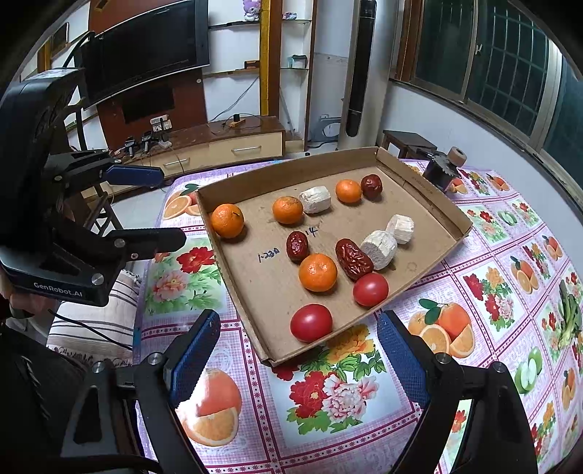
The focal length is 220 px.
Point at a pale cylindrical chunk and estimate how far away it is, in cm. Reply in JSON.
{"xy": [379, 245], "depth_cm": 20.4}
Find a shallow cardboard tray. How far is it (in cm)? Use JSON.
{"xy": [264, 287], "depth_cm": 20.4}
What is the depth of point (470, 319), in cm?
18.9
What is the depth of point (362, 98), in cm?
147.5
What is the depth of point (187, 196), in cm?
28.4
